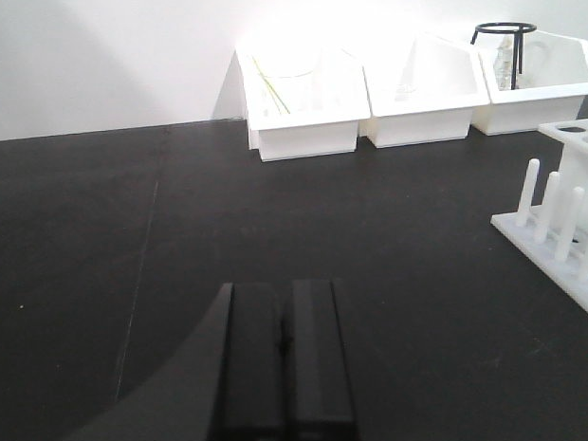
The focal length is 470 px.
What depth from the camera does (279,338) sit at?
0.093 metres

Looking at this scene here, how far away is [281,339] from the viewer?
3.66 inches

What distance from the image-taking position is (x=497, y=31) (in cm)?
65.4

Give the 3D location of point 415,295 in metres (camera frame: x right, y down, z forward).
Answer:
(0.097, 0.060, 0.380)

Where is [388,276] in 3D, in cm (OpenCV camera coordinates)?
(8.0, 4.7, 40.2)

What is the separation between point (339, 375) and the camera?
0.267 feet

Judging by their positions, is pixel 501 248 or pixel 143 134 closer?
pixel 501 248

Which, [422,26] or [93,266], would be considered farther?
[422,26]

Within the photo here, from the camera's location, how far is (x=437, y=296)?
0.378 m

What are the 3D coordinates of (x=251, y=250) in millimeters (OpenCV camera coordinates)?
(-40, 29, 445)

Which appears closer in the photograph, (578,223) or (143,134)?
(578,223)

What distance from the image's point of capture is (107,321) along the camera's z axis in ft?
1.215

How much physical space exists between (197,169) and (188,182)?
0.040 metres

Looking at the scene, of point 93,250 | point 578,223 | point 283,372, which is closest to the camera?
point 283,372

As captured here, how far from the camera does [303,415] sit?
0.073 metres

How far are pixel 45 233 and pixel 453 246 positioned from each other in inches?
16.26

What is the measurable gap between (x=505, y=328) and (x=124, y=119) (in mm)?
660

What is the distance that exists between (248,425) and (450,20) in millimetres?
845

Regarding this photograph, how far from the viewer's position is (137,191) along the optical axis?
569 mm

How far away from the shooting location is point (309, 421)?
0.236 feet

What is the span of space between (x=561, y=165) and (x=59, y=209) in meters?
0.519

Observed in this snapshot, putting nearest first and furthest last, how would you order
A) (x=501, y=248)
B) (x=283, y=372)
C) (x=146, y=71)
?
(x=283, y=372), (x=501, y=248), (x=146, y=71)

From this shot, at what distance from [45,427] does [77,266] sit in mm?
178
